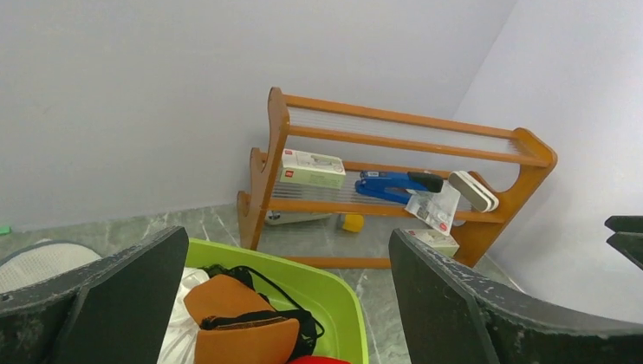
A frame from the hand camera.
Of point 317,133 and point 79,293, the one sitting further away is point 317,133.
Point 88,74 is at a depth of 20.0 in.
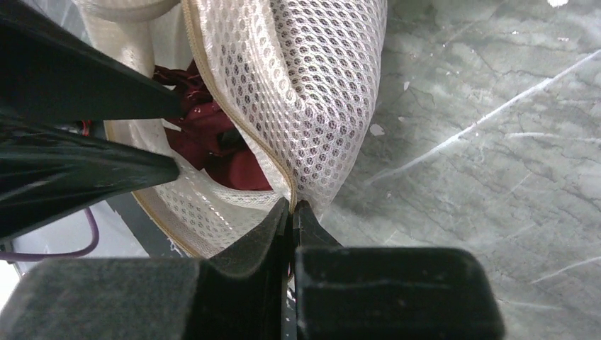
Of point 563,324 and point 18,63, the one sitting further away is point 563,324.
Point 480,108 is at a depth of 5.8 in.
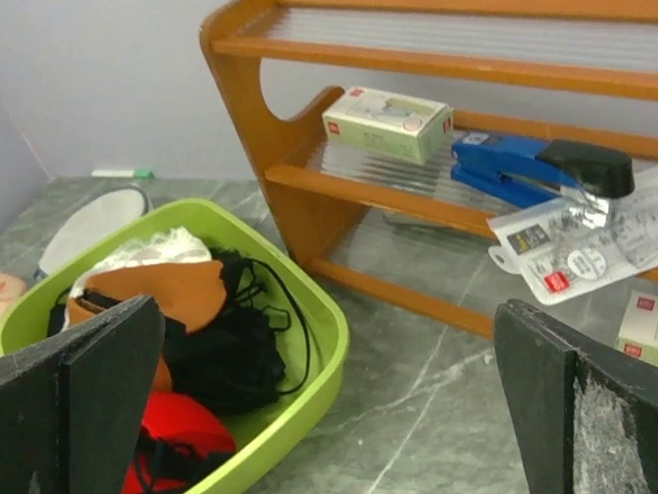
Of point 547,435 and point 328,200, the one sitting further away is point 328,200.
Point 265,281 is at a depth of 24.9 in.
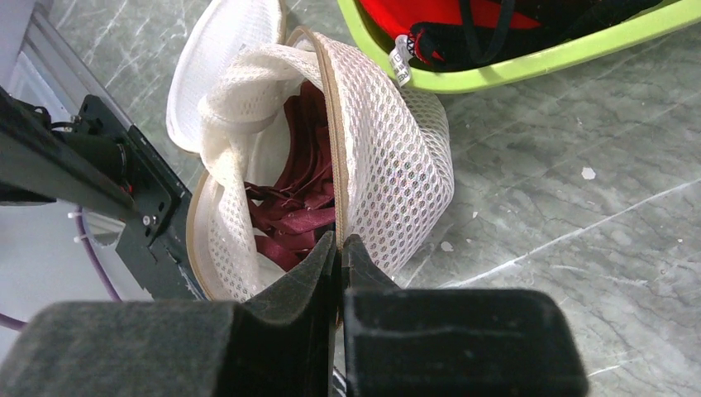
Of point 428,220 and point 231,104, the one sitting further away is point 231,104.
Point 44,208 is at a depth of 19.1 in.
